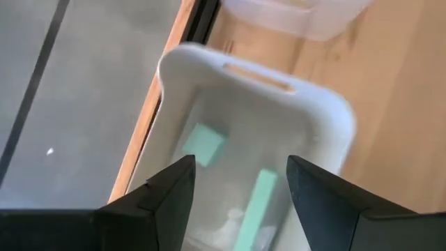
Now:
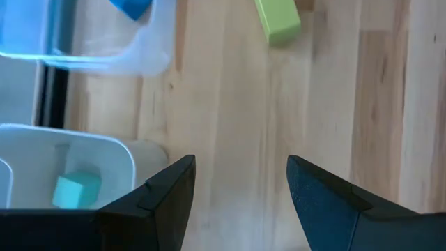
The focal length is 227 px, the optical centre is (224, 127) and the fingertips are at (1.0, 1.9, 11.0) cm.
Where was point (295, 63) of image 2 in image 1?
out of view
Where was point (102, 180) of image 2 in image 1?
[230, 139]
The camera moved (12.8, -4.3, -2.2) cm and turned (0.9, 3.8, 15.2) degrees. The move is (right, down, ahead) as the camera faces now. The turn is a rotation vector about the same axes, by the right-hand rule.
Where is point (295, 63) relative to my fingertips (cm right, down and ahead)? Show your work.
In image 1: out of view, so can't triangulate
Depth ≈ 21.9 cm
Right of the camera = (x − centre x) × depth ÷ focal length = (295 − 224) × 21.9 ÷ 227 = 6.8 cm
Down from the camera = (y − centre y) × depth ÷ focal length = (63 − 127) × 21.9 ÷ 227 = -6.2 cm
From the fingertips = (right, down, depth) − fingertips = (6.8, -6.2, 21.9) − (1.0, 1.9, 11.0) = (5.8, -8.1, 10.9) cm
Would closing now pinch that exact spot? no
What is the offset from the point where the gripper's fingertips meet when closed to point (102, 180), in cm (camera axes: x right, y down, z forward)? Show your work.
In image 1: (230, 139)
Lens distortion: small
Without the rotation = (230, 139) rotated by (-0.9, -3.8, -15.2) degrees = (219, 143)
Disparity in x = 219 − 102 = 117 px
Pixels from centre = 219 − 224 = -5 px
Depth = (focal length × move right − pixels from centre × move ahead) ÷ disparity = (227 × 12.8 − (-5) × (-2.2)) ÷ 117 = (2905.6 − 11) ÷ 117 = 2894.6 ÷ 117 = 24.7 cm
Right of the camera ≈ -13.4 cm
Down from the camera ≈ 5.9 cm
From the fingertips = (right, down, depth) − fingertips = (-13.4, 5.9, 24.7) − (1.0, 1.9, 11.0) = (-14.4, 4.0, 13.7) cm
Would closing now pinch that exact spot? no
